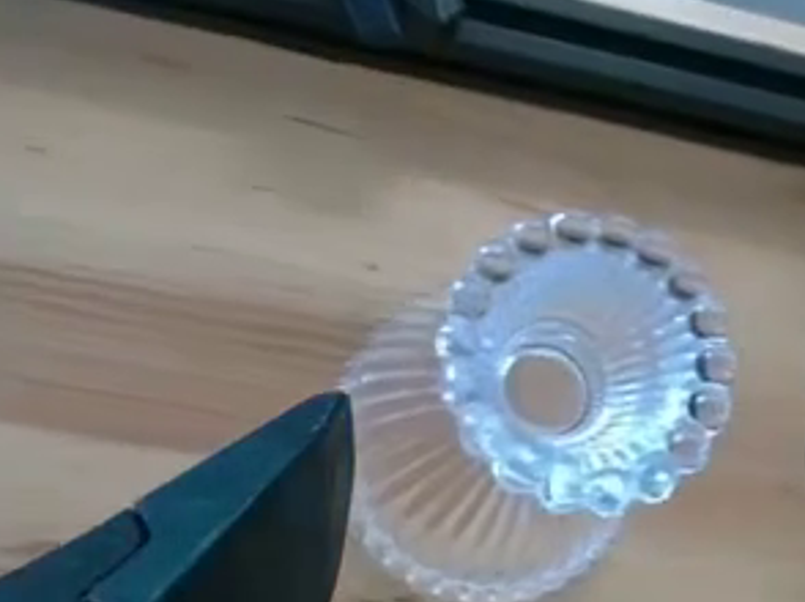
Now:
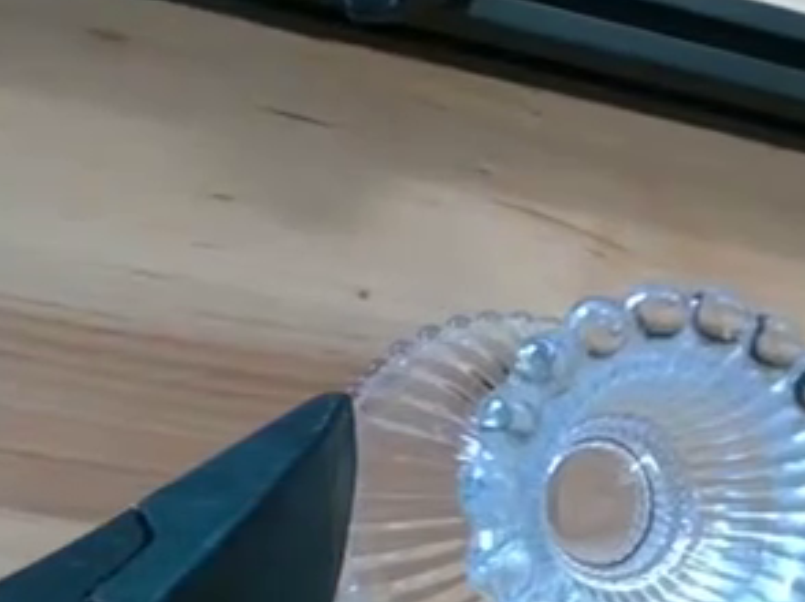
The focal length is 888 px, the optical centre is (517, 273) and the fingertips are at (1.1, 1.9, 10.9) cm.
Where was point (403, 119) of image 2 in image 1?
[408, 126]
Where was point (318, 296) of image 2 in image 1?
[337, 269]
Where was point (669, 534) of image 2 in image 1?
[598, 402]
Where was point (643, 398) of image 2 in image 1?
[579, 301]
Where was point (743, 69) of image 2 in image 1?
[692, 85]
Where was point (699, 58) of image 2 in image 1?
[655, 76]
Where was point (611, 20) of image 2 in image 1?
[582, 45]
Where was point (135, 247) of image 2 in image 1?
[188, 228]
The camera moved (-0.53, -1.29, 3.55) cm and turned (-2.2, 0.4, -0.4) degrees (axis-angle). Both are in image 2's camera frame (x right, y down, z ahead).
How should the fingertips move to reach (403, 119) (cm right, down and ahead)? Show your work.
Match in image 1: (408, 126)
Lens distortion: small
Without the rotation = (408, 126) rotated by (2.2, -0.4, 0.4) degrees = (402, 90)
Parallax in y = 90 - 119 = -29 px
Pixels from centre = 90 - 273 = -183 px
Depth = (focal length × move down - pixels from centre × move ahead) / parallax = (888 × (-1.29) - (-183) × 3.55) / (-29) = (-1145.52 - (-649.65)) / (-29) = -495.87 / (-29) = 17.1 cm
Right of the camera = (x - centre x) × depth / focal length = (403 - 517) × 17.1 / 888 = -2.2 cm
Down from the camera = (y - centre y) × depth / focal length = (119 - 273) × 17.1 / 888 = -3.0 cm
From the fingertips = (right, down, depth) - fingertips = (-2.2, -3.0, 17.1) - (1.1, 1.9, 10.9) = (-3.3, -4.9, 6.2) cm
Between the fingers? no
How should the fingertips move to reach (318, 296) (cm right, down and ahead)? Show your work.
Match in image 1: (337, 269)
Lens distortion: small
Without the rotation = (337, 269) rotated by (2.2, -0.4, 0.4) degrees = (331, 234)
Parallax in y = 234 - 296 = -62 px
Pixels from centre = 234 - 273 = -39 px
Depth = (focal length × move down - pixels from centre × move ahead) / parallax = (888 × (-1.29) - (-39) × 3.55) / (-62) = (-1145.52 - (-138.45)) / (-62) = -1007.07 / (-62) = 16.2 cm
Right of the camera = (x - centre x) × depth / focal length = (318 - 517) × 16.2 / 888 = -3.6 cm
Down from the camera = (y - centre y) × depth / focal length = (296 - 273) × 16.2 / 888 = 0.4 cm
From the fingertips = (right, down, depth) - fingertips = (-3.6, 0.4, 16.2) - (1.1, 1.9, 10.9) = (-4.7, -1.5, 5.3) cm
Between the fingers? no
